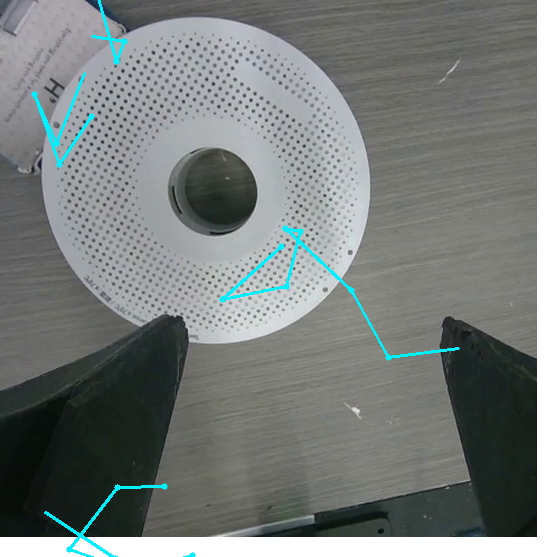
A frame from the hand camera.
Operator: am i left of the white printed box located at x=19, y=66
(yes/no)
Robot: no
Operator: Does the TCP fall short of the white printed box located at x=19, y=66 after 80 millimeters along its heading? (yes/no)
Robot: yes
